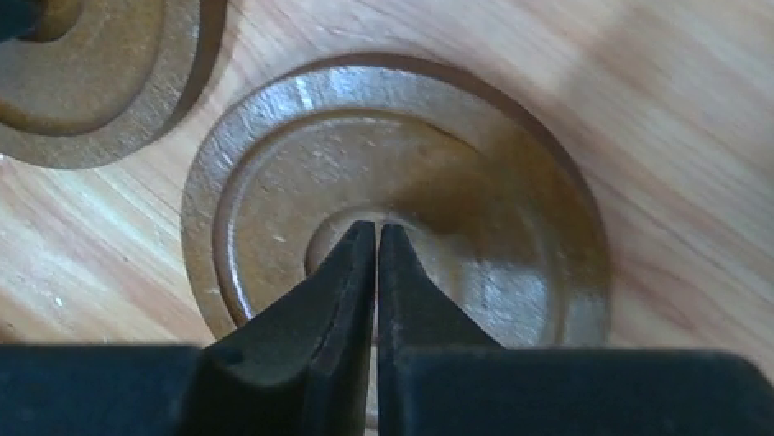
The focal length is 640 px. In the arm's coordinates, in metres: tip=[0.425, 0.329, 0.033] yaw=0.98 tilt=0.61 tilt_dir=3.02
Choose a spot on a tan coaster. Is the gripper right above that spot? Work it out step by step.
Tan coaster: pixel (382, 139)
Going straight down, the gripper lands at: (394, 217)
Offset right in the picture ≈ -0.001 m
Offset up in the picture ≈ 0.023 m
Picture right, in the arm's axes = (cos(yaw), sin(yaw)) = (cos(0.98), sin(0.98)) = (0.557, 0.830)
Picture up, in the arm's axes = (-sin(yaw), cos(yaw)) = (-0.830, 0.557)
Move = offset right × picture right + offset up × picture up = -0.001 × (0.557, 0.830) + 0.023 × (-0.830, 0.557) = (-0.020, 0.012) m
New position = tip + move = (0.425, 0.329) + (-0.020, 0.012) = (0.405, 0.341) m
Length of the move = √((-0.020)² + 0.012²) = 0.023 m
Lined up (within 0.02 m)? 0.023 ≥ 0.02, so no
